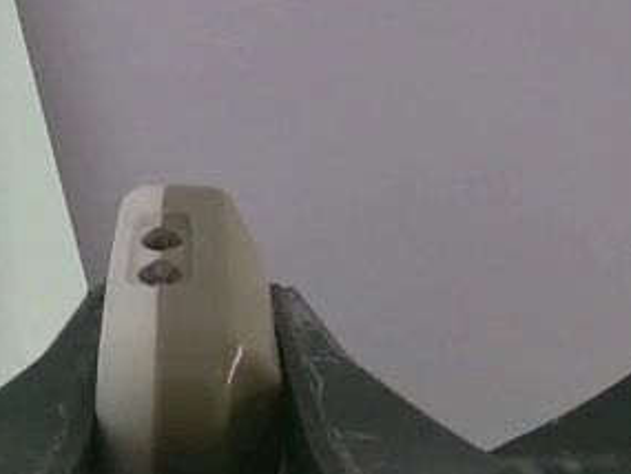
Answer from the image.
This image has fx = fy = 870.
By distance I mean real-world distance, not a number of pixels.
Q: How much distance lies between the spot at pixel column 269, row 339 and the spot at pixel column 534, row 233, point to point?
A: 72.7 centimeters
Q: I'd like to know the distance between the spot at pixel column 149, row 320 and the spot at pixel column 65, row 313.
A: 65.8 centimeters
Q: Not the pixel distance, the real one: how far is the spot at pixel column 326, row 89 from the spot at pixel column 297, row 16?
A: 7.2 centimeters
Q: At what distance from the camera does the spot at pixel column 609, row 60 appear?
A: 77.3 centimeters
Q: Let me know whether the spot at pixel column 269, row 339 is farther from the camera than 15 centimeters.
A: No
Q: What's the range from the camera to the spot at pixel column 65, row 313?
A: 72.0 centimeters
